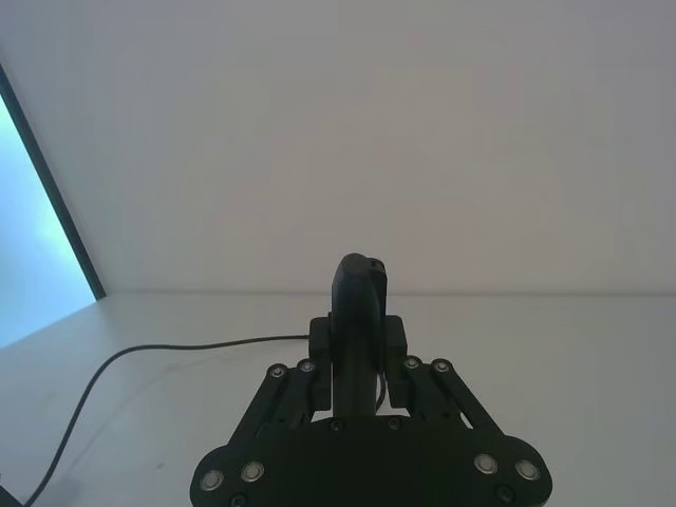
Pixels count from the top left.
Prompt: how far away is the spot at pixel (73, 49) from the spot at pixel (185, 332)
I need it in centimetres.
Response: Around 44.8 cm

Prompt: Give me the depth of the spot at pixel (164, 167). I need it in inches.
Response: Around 25.0 in

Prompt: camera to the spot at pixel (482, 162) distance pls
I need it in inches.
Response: Around 18.8 in

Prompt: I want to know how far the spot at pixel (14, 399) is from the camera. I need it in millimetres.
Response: Around 485 mm

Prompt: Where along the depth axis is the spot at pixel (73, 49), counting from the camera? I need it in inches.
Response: Around 23.7 in

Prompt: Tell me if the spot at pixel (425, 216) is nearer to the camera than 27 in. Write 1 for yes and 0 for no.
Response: 1

